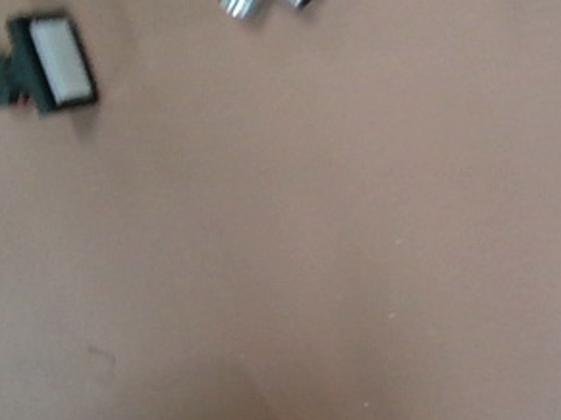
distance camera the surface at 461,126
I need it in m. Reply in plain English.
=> Close to 0.36 metres.
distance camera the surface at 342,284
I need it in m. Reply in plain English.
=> The surface at 342,284 sits about 0.41 metres away.
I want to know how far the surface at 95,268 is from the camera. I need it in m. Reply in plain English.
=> About 0.47 metres.
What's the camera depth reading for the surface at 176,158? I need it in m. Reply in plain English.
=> Around 0.43 metres.
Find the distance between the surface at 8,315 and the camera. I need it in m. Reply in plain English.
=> The depth is 0.51 metres.
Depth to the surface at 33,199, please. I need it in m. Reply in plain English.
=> Approximately 0.48 metres.
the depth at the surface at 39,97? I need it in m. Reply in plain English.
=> About 0.41 metres from the camera.
